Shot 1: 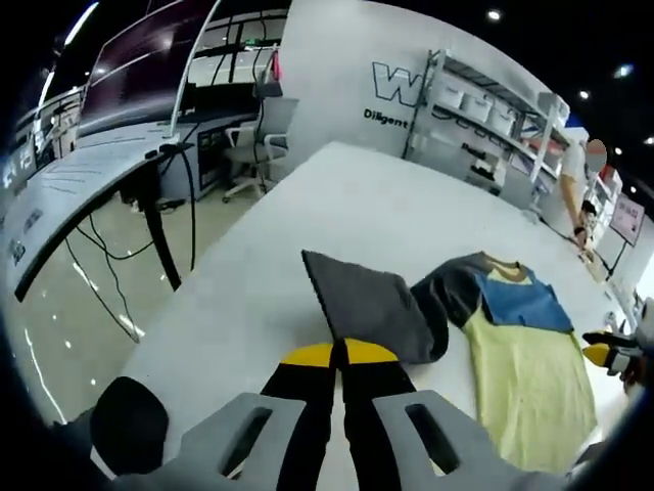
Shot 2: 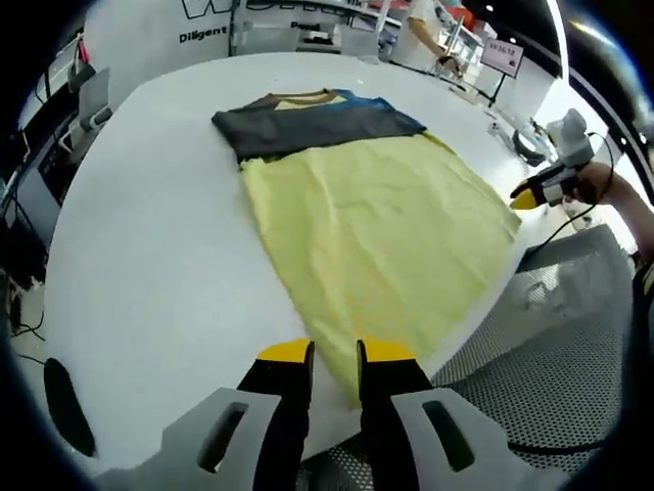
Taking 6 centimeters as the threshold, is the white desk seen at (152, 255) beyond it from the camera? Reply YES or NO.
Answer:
YES
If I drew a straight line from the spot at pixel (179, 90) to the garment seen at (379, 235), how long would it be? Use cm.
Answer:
61 centimeters
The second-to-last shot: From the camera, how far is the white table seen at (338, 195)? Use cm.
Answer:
44 centimeters
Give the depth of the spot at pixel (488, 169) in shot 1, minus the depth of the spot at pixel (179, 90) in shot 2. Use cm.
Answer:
163 centimeters
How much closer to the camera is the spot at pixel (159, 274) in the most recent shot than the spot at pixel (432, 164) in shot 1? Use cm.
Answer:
163 centimeters
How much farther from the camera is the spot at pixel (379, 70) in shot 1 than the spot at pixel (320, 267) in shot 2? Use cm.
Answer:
170 centimeters
